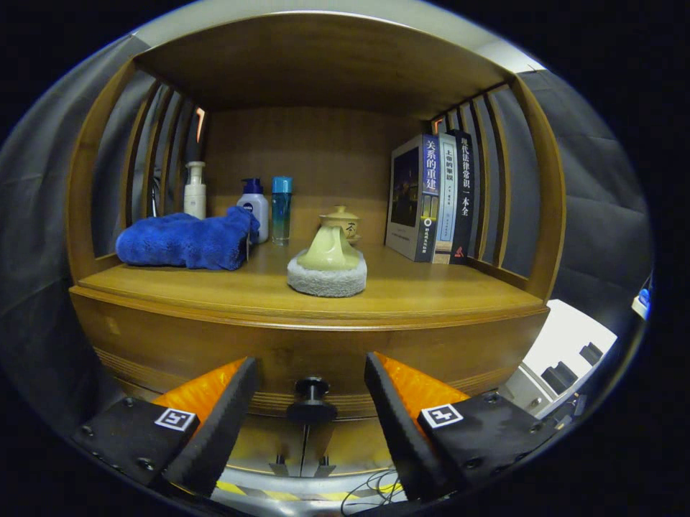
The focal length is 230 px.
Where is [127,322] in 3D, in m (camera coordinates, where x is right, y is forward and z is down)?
(-0.192, 0.129, 0.067)

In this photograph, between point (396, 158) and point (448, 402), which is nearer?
point (448, 402)

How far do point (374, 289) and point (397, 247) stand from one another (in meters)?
0.23

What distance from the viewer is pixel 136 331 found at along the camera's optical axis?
0.13 meters

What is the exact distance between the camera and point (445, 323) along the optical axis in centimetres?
16.4

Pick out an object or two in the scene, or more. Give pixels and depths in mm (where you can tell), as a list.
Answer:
- dark round drawer knob (312,399)
- small lidded pot (341,221)
- countertop (420,288): 227 mm
- folded blue towel (187,240): 213 mm

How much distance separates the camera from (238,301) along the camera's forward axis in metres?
0.16

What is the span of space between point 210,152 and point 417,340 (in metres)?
0.61

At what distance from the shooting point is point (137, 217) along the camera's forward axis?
0.829 feet

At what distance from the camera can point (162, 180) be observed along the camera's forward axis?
0.30 m

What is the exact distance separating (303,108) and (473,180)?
0.43 metres

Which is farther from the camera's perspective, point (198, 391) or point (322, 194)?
point (322, 194)

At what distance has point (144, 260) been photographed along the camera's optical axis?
0.20m

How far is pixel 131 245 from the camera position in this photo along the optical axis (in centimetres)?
19.2

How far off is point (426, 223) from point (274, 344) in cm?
29.6

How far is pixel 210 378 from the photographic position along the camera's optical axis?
3.86 inches

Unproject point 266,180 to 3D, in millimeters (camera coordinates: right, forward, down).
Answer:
(-176, 484, -208)

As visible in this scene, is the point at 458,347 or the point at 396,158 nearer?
the point at 458,347
